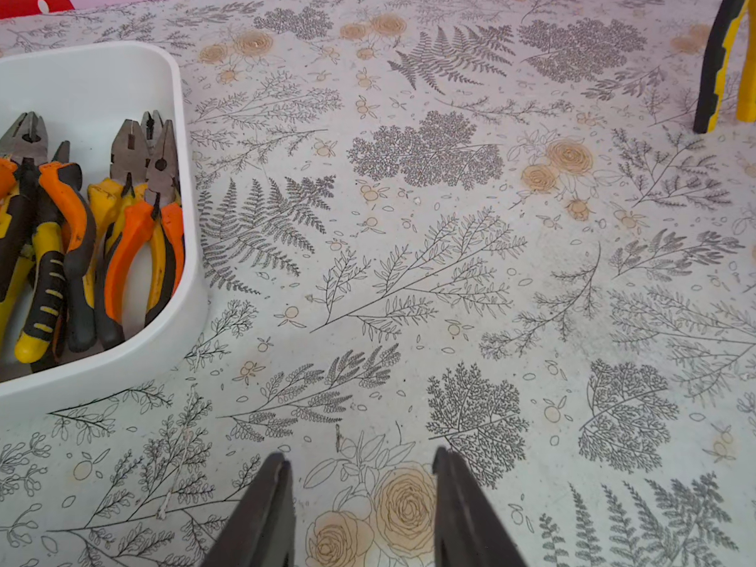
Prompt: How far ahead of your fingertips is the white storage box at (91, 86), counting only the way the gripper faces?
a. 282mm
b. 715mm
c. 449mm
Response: a.

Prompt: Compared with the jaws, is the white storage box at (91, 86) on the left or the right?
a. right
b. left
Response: b.

